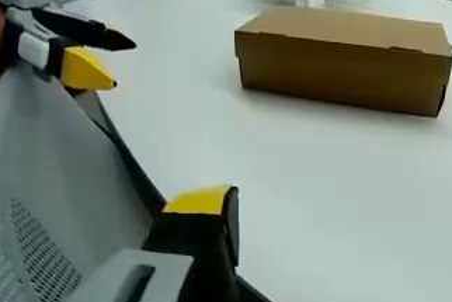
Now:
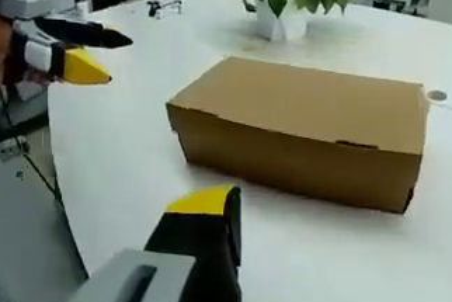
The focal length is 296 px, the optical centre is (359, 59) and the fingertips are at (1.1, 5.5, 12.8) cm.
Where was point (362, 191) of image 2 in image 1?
[401, 98]
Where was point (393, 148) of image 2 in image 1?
[433, 52]
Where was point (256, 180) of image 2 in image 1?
[306, 95]
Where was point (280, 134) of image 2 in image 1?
[339, 44]
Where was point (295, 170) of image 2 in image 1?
[342, 82]
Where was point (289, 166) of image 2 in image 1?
[343, 76]
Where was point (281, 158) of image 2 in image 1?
[332, 71]
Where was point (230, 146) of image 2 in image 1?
[287, 67]
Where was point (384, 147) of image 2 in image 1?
[427, 51]
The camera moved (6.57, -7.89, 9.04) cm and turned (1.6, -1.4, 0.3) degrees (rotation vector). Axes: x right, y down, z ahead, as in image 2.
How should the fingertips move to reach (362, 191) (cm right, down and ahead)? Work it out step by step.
Match in image 1: (401, 98)
Lens distortion: too large to triangulate
Depth by eye ~ 28.7 cm
Right of the camera ~ 0.4 cm
Down from the camera ~ 13.7 cm
Offset = (right, down, depth) - fingertips = (0.4, 13.7, 28.7) - (1.1, 5.5, 12.8) = (-0.7, 8.2, 15.9) cm
Between the fingers? no
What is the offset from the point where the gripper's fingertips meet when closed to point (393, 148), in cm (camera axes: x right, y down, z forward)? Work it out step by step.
Match in image 1: (433, 52)
Lens distortion: small
Corrected for the turn = (433, 52) rotated by (-1.6, 1.4, -0.3) degrees = (441, 60)
Disparity in y = 60 - 148 = -88 px
Pixels from centre = 60 - 59 = 1 px
Depth = (focal length * move down - pixels from centre * move ahead) / disparity = (296 * (-7.89) - 1 * 9.04) / (-88) = (-2335.44 - 9.04) / (-88) = -2344.48 / (-88) = 26.6 cm
Right of the camera ~ 3.2 cm
Down from the camera ~ 8.3 cm
Offset = (right, down, depth) - fingertips = (3.2, 8.3, 26.6) - (1.1, 5.5, 12.8) = (2.1, 2.8, 13.8) cm
Between the fingers? no
